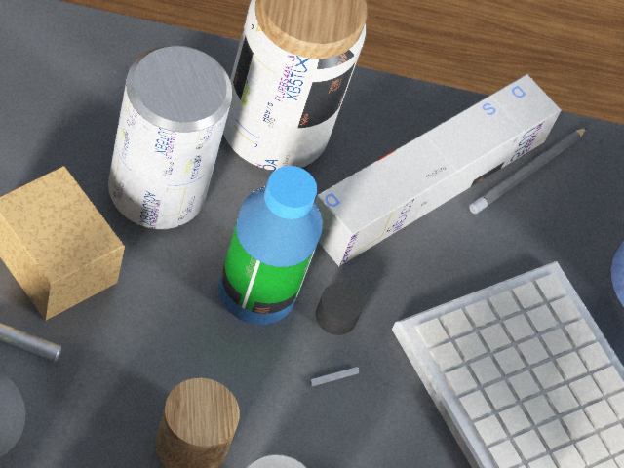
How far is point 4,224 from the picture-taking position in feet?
3.585

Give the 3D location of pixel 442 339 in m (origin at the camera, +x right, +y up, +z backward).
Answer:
(0.085, -0.069, -1.141)

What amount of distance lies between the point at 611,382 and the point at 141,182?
33.4cm

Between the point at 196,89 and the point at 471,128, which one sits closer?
the point at 196,89

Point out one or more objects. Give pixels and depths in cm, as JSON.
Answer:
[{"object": "can", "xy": [168, 136], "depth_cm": 106.8}, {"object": "cylinder", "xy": [197, 425], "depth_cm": 104.1}]

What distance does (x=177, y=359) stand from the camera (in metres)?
1.115

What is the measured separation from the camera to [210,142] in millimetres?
1090

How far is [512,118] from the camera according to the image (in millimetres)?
1218

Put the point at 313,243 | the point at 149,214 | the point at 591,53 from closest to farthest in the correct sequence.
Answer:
the point at 313,243 → the point at 149,214 → the point at 591,53

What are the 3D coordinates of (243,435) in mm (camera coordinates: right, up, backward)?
(-43, -126, -1096)

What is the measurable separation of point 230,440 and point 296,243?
0.413 feet

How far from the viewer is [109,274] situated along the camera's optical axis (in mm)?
1117

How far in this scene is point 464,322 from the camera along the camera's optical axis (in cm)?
115.2

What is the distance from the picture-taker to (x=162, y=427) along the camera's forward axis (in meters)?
1.053

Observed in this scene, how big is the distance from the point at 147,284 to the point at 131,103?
13.3 cm

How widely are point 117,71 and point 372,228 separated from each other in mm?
218

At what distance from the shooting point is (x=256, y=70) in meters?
1.125

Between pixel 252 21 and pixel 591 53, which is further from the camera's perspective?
pixel 591 53
